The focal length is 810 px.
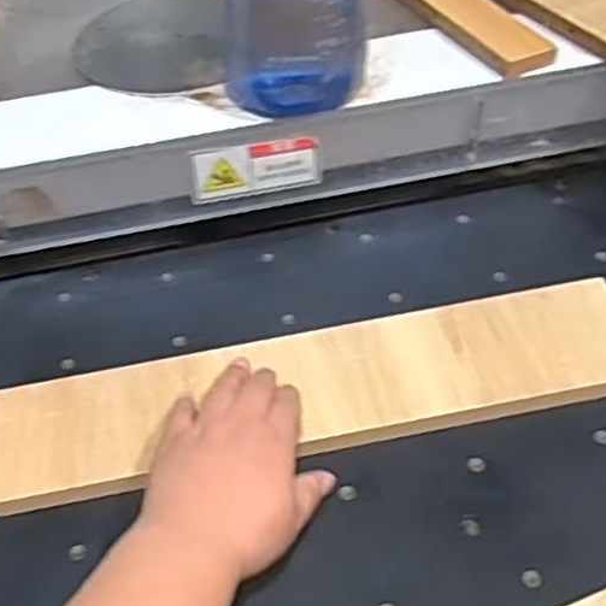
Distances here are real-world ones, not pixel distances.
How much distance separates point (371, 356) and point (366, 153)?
164 mm

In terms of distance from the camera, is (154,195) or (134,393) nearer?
(134,393)

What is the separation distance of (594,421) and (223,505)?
0.256 meters

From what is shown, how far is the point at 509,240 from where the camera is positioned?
65.5 cm

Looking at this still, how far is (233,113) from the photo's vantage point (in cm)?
60.4

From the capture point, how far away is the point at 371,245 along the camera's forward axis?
0.660m

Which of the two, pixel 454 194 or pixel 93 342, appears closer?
pixel 93 342

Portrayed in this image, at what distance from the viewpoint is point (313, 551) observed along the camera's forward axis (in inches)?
18.71

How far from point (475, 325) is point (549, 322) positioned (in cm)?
5.0

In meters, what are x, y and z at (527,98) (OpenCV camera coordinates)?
(0.171, -0.158, 0.637)

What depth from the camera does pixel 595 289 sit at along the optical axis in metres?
0.591

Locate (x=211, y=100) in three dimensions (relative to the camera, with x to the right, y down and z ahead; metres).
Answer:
(-0.070, -0.155, 0.616)

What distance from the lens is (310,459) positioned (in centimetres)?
49.9

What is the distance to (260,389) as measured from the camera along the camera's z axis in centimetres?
47.5

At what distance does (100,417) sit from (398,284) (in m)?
0.244

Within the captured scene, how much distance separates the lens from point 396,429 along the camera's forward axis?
0.517 metres

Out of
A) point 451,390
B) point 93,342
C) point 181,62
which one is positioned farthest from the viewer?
point 181,62

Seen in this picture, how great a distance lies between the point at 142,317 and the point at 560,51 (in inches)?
14.88

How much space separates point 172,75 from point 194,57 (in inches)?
1.23

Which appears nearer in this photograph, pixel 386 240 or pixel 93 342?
pixel 93 342

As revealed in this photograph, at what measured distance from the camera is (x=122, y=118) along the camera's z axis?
598 mm

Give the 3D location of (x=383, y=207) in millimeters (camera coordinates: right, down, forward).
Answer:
(68, -81, 697)

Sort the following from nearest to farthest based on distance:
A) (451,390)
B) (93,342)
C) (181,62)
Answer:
(451,390) < (93,342) < (181,62)
